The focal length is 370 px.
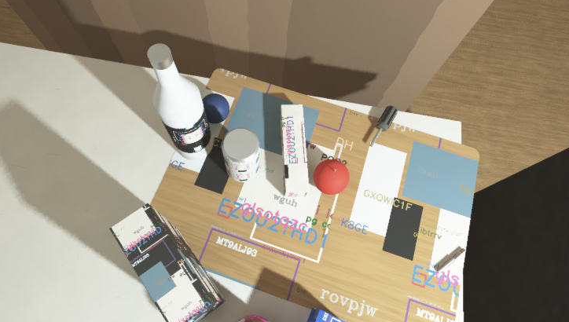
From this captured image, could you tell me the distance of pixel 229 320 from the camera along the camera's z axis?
645 mm

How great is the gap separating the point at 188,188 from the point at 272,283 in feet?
0.803

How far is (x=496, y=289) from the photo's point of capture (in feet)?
3.412

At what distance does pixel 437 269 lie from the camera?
0.697 metres

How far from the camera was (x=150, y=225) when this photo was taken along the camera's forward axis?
0.488 m

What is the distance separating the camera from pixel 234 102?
79.6 cm

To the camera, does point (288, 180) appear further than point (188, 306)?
Yes

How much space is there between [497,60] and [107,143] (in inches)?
72.79

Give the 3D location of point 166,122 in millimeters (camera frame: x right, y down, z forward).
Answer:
(-195, -63, 594)

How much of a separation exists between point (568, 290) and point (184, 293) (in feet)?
2.660

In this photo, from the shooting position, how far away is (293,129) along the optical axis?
0.744 metres

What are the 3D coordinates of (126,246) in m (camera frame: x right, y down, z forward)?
(-0.209, 0.114, 0.476)

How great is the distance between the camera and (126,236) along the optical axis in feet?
1.577

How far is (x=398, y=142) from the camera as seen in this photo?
790 millimetres

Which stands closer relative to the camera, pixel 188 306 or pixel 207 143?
pixel 188 306

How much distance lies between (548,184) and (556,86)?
1191 millimetres
